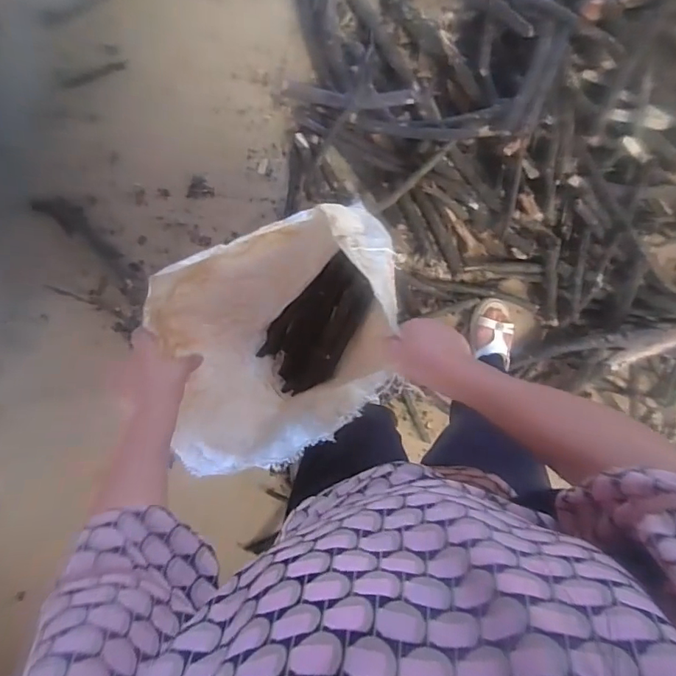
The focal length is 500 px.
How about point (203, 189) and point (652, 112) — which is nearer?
point (652, 112)

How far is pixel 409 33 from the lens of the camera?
1.160 meters

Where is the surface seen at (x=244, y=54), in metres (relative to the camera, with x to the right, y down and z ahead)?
(-0.230, -0.693, 1.244)

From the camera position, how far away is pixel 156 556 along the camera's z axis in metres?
0.387

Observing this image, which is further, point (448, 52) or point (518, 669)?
point (448, 52)

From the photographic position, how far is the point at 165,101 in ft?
4.148

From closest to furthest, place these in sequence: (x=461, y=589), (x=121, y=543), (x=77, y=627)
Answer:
(x=461, y=589) < (x=77, y=627) < (x=121, y=543)

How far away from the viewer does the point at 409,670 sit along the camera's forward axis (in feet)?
0.767

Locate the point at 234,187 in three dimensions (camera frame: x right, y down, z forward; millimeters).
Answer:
(-255, -371, 1248)

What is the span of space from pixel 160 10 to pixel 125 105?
0.805 ft

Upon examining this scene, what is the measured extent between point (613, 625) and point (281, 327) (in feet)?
2.958

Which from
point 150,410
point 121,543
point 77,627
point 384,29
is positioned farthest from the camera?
point 384,29

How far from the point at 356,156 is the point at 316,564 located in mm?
1080

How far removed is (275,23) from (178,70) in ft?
0.865

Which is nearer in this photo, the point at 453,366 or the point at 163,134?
the point at 453,366

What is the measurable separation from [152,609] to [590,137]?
117.3 cm

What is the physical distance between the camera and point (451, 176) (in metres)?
1.148

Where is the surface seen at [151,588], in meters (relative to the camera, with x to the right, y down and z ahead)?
(-0.128, 0.172, 0.345)

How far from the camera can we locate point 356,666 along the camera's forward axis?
0.234m

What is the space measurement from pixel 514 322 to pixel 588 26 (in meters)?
0.638

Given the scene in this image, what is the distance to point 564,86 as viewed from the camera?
3.452 ft

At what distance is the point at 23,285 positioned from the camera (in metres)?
1.319

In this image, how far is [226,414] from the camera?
763mm
